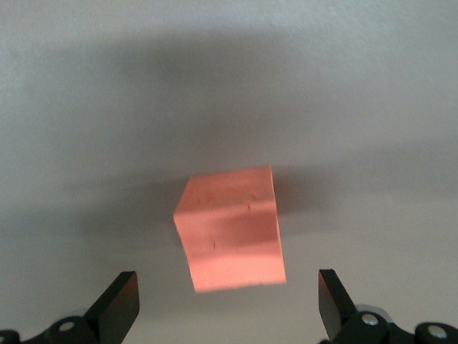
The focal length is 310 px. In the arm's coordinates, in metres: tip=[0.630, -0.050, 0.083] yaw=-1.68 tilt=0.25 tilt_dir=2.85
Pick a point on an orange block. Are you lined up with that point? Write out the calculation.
Orange block: pixel (232, 230)
Where the gripper would land: (233, 241)
Error right in the picture: about 0.000 m
Error up in the picture: about 0.008 m
Picture right, in the arm's axes = (cos(yaw), sin(yaw)) = (cos(-1.68), sin(-1.68)) = (-0.109, -0.994)
Picture up, in the arm's axes = (-sin(yaw), cos(yaw)) = (0.994, -0.109)
Move = error right * picture right + error up * picture up = 0.000 * (-0.109, -0.994) + 0.008 * (0.994, -0.109) = (0.008, -0.001) m
Target = tip + move = (0.630, -0.050) + (0.008, -0.001) = (0.638, -0.051) m
Distance to move = sqrt(0.008^2 + (-0.001)^2) = 0.008 m
Lined up (within 0.02 m)? 0.008 < 0.02, so yes
